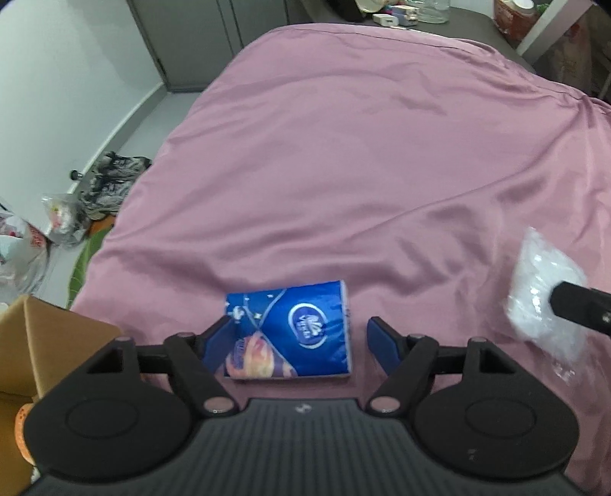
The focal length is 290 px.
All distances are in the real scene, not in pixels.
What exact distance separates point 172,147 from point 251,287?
176 mm

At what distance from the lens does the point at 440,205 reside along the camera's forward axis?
0.584 feet

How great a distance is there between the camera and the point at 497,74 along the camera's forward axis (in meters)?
0.237

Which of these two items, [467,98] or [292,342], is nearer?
[292,342]

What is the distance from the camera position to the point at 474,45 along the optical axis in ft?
0.866

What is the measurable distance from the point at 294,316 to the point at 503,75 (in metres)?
0.375

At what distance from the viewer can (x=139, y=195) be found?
226 millimetres

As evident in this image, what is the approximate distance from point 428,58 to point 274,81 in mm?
187

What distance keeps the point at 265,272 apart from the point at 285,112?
0.513 feet

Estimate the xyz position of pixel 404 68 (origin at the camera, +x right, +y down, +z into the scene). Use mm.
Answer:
(112, -205, 248)

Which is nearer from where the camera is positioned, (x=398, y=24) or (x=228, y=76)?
(x=228, y=76)

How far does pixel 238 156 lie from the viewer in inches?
8.94

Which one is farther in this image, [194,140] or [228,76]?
[228,76]

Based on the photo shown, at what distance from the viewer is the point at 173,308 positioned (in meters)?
0.180

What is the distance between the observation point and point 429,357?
8.3 centimetres

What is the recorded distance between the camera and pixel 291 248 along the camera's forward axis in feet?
0.599

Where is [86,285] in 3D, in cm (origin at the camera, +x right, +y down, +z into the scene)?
(-18.7, 2.6, 19.4)

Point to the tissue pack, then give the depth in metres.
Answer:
(290, 332), 0.148 metres
